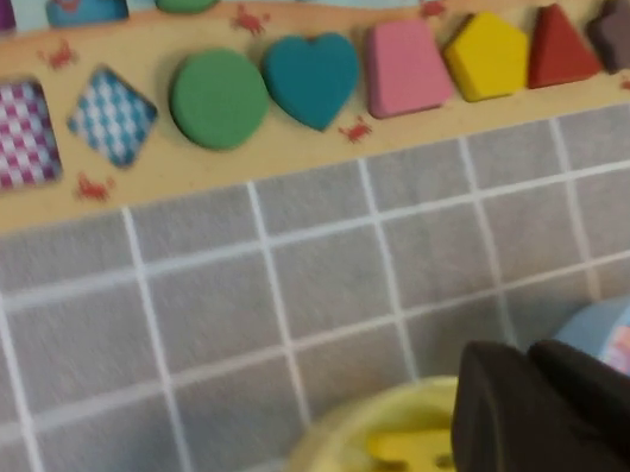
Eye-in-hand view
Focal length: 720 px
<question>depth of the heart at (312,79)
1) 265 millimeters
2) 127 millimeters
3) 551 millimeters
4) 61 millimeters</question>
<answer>1) 265 millimeters</answer>
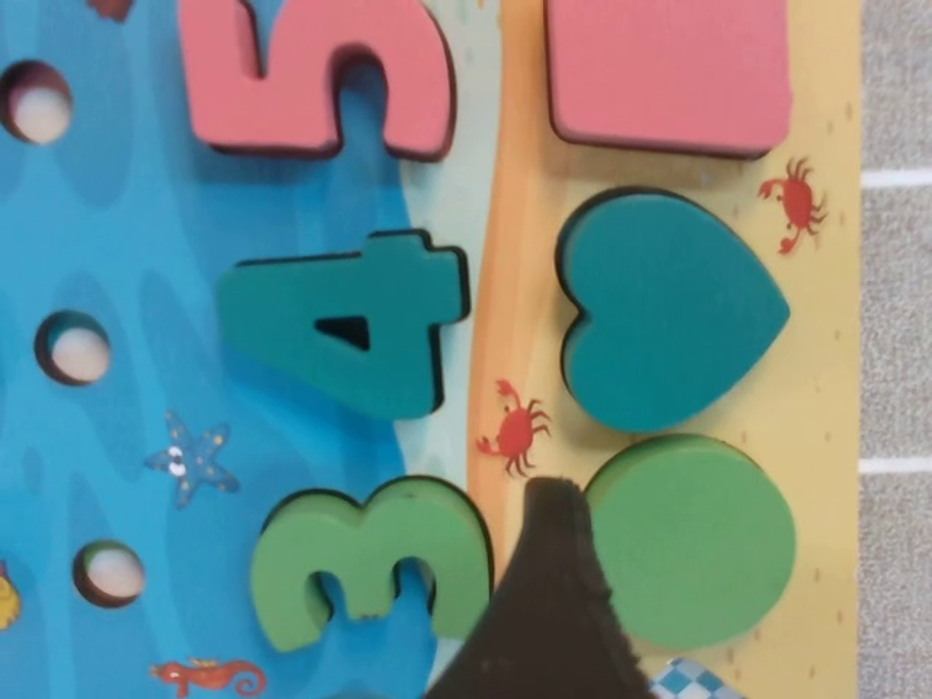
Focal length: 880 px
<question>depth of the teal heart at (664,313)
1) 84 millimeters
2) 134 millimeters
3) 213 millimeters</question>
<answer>2) 134 millimeters</answer>
